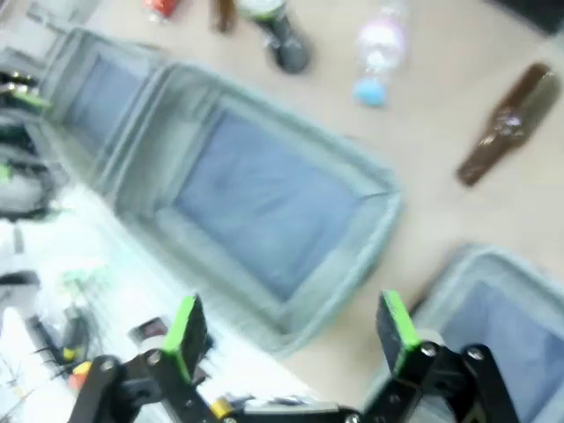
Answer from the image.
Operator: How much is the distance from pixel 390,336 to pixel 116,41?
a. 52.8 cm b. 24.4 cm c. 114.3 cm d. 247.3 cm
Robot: a. 52.8 cm
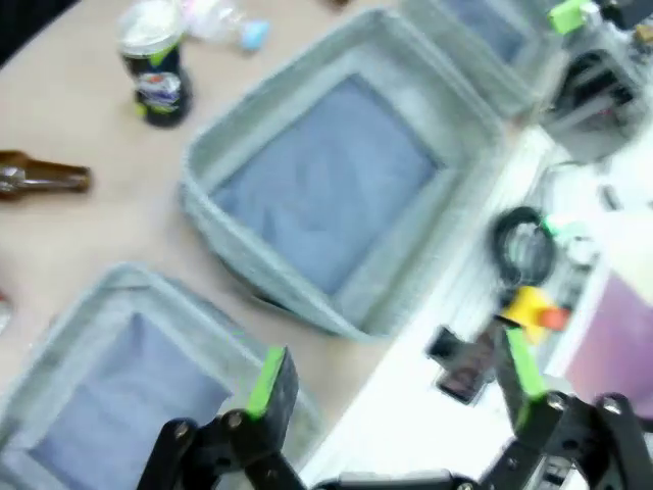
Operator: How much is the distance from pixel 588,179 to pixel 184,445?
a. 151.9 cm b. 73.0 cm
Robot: b. 73.0 cm
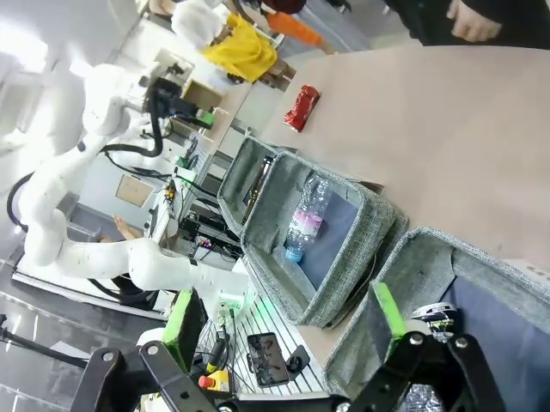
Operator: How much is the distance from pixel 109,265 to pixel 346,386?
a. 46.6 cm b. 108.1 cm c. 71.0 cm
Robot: c. 71.0 cm
